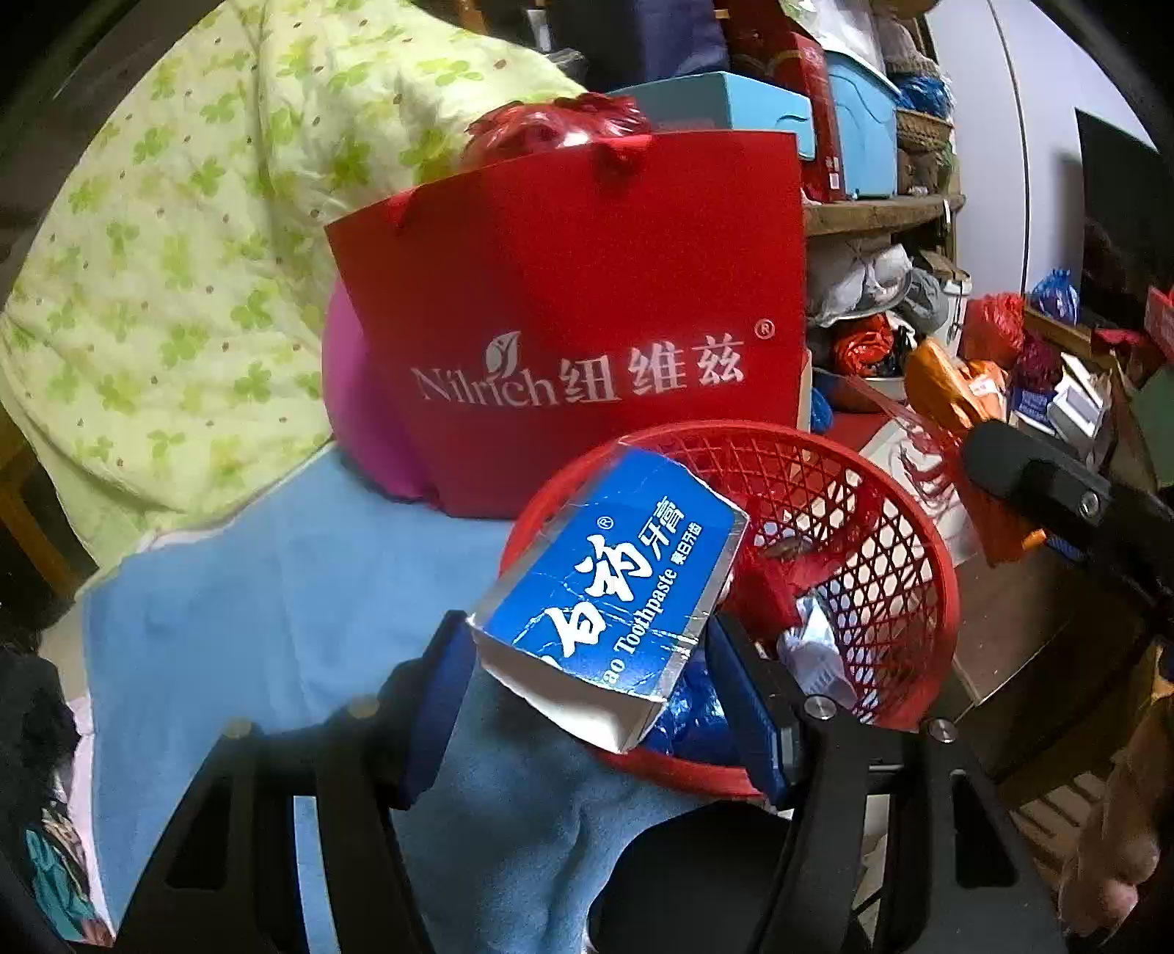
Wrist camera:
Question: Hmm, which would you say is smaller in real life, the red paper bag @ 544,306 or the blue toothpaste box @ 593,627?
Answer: The blue toothpaste box.

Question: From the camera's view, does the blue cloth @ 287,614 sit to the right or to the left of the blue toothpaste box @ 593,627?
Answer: Left.

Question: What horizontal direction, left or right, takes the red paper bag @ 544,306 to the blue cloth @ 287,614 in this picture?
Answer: Left.

